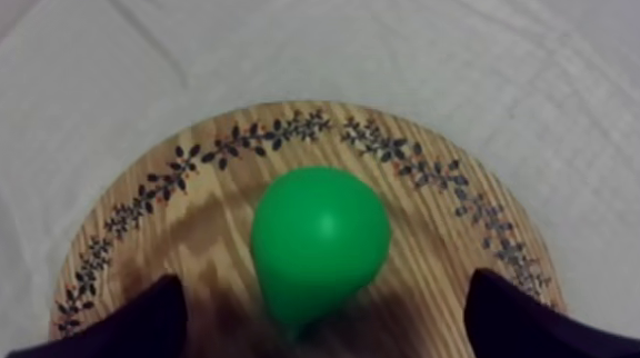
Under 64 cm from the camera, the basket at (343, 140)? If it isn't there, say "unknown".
unknown
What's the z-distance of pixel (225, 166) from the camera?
26.6 cm
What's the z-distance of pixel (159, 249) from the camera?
25.5 cm
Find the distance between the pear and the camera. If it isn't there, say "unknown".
19.9 cm
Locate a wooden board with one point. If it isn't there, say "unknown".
(183, 205)
